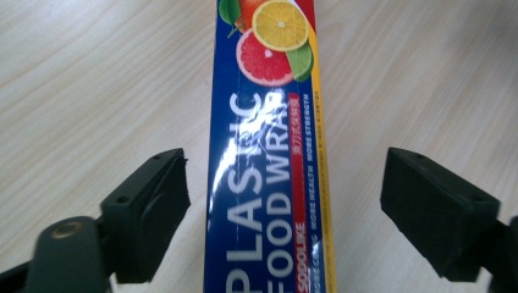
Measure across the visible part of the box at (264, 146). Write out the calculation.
Actual size ≈ 4.9 cm
Edge pixels: (210, 146), (324, 146)
Size in the image = 324 − 210 = 114 px
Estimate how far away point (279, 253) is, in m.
0.101
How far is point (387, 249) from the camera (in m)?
0.162
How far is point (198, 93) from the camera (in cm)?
17.6
